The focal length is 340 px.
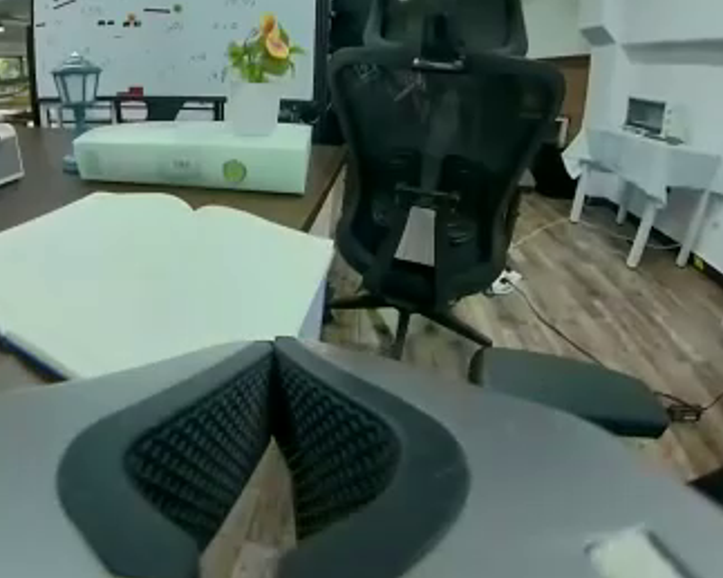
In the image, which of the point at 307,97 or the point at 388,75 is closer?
the point at 388,75

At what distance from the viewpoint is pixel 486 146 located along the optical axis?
2.392 feet

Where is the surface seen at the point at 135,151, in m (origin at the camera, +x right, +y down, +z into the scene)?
(-0.279, -0.159, 0.334)

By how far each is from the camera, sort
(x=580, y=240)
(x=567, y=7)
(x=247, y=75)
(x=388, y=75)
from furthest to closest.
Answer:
1. (x=567, y=7)
2. (x=580, y=240)
3. (x=388, y=75)
4. (x=247, y=75)

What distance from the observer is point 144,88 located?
0.819 meters

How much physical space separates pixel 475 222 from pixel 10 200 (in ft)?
3.221

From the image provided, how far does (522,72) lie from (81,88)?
2.575 ft

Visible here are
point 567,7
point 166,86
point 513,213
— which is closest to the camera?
point 166,86

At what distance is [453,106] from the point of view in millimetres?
665

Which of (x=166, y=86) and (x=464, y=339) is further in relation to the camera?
(x=464, y=339)

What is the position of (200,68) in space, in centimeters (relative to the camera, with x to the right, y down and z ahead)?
(-47.6, -65.5, 79.6)

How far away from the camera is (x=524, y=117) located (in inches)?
25.13

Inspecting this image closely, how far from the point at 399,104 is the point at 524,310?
1.235 meters

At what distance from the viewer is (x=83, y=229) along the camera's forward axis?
0.237 metres

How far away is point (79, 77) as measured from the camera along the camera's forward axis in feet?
1.026

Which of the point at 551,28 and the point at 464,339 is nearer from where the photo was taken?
the point at 464,339

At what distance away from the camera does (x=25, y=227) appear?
22.0 cm

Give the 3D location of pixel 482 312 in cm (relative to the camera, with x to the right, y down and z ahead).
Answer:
(53.1, 11.5, 156.0)

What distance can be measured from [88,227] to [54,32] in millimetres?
1269

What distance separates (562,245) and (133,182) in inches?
99.32

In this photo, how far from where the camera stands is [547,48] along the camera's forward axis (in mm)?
3288

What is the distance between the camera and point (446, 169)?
2.685 feet

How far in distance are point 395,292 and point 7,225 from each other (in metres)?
0.903
